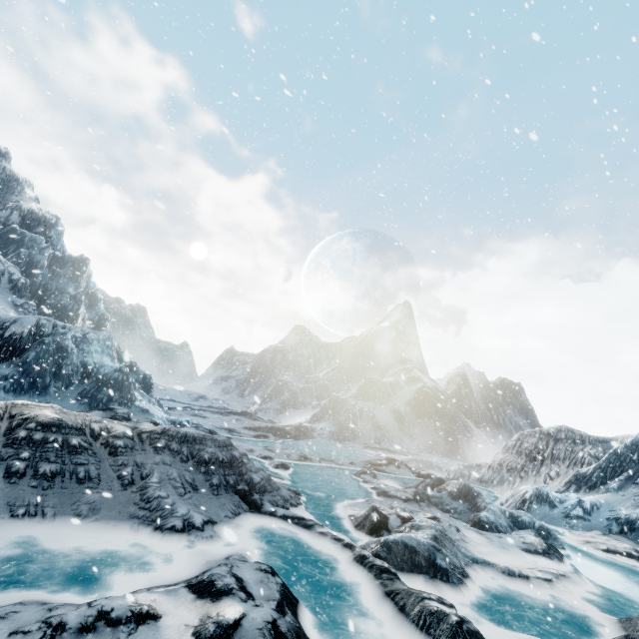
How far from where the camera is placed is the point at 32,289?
3016cm

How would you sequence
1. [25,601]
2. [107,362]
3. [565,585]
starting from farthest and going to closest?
[107,362]
[565,585]
[25,601]

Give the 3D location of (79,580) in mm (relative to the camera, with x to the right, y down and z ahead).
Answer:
(-3482, 3786, 4633)

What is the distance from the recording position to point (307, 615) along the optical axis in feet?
14.9

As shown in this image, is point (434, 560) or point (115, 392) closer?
point (434, 560)

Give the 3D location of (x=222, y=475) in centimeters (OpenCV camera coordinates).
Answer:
(-258, 414, 847)

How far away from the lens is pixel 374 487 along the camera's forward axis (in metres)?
13.9

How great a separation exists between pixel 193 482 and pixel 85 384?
1480 centimetres

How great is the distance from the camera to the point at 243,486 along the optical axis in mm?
8555

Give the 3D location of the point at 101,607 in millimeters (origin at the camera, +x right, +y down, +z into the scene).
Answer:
(-2275, 3004, 3332)

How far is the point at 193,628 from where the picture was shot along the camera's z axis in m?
3.41

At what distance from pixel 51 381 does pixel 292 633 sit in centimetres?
1958

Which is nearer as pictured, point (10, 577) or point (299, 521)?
point (10, 577)

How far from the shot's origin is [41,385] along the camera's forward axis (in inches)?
658

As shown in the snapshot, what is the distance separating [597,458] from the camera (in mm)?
20078

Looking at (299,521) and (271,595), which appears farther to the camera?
(299,521)

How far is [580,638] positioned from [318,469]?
42.3 ft

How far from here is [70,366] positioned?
60.0 ft

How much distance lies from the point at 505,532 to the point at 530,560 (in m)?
1.79

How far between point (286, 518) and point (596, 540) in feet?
40.5

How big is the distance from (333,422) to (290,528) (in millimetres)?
35909

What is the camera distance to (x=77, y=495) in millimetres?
6383

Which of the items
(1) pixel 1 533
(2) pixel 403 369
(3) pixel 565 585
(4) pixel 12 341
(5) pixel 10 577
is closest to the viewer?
(5) pixel 10 577
